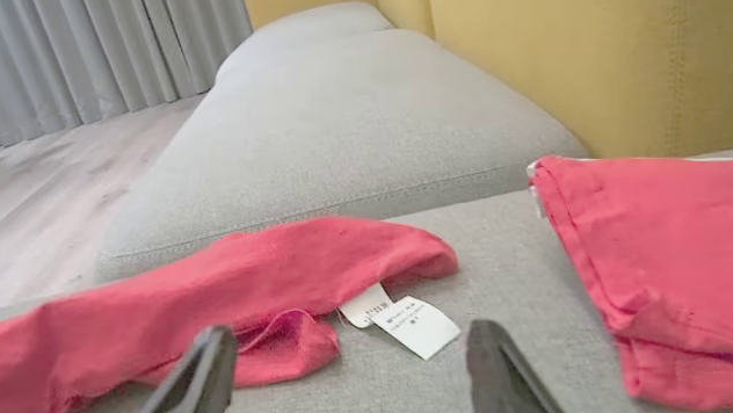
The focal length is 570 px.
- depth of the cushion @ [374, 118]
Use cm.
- Estimated at 71.3 centimetres.
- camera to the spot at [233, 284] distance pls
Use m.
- The spot at [233, 284] sits about 0.268 metres away.
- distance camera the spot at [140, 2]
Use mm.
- 3476 millimetres or so.
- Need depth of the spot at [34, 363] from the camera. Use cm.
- It's about 23.4 centimetres away.
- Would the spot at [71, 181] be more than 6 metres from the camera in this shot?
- nope
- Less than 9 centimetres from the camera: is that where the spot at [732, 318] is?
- nope
